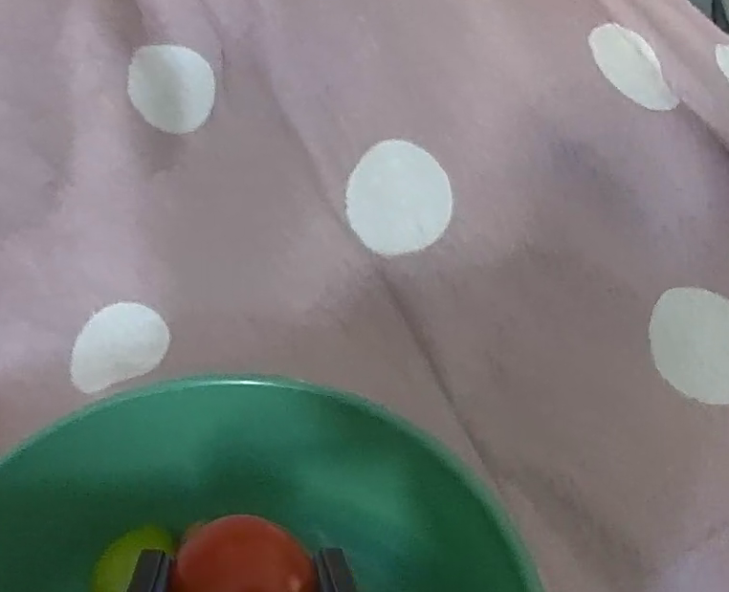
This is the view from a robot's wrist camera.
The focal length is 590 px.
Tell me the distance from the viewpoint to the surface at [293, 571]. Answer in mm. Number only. 98
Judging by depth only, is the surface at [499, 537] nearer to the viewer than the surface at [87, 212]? yes
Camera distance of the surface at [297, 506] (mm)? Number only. 212
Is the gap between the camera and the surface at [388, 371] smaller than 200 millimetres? no
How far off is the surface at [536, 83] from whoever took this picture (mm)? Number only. 337
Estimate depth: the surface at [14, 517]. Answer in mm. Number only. 176
